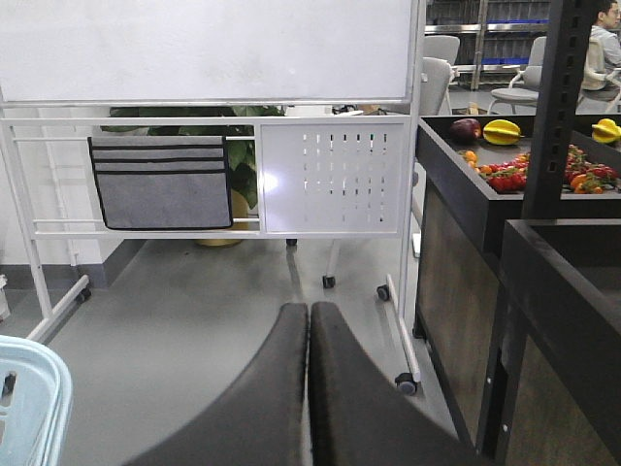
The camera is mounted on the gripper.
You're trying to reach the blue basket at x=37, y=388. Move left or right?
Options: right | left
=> left
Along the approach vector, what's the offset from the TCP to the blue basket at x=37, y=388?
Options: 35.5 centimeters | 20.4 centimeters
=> 20.4 centimeters
